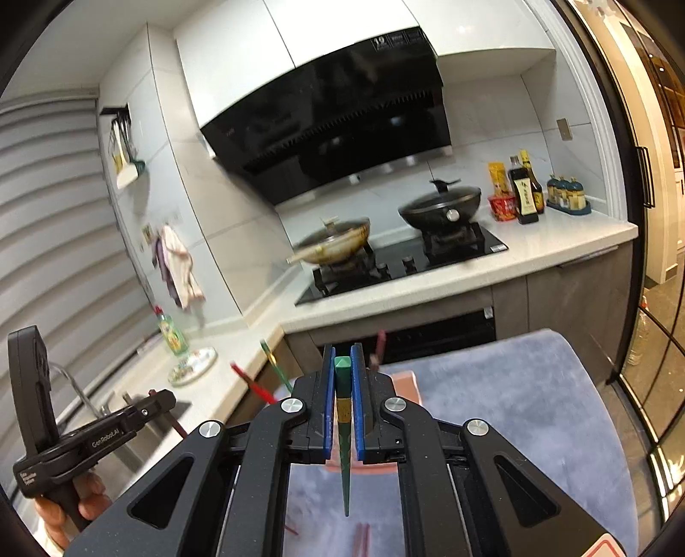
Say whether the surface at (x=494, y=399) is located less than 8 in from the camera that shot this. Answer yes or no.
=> No.
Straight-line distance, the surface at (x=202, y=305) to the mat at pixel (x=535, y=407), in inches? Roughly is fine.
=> Somewhere around 42 in.
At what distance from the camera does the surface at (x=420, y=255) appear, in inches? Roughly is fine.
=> Somewhere near 37 in.
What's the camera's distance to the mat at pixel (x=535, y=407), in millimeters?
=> Depth: 300 mm.
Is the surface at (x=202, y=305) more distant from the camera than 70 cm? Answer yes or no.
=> Yes.
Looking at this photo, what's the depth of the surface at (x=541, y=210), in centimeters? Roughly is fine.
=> About 85 cm from the camera.
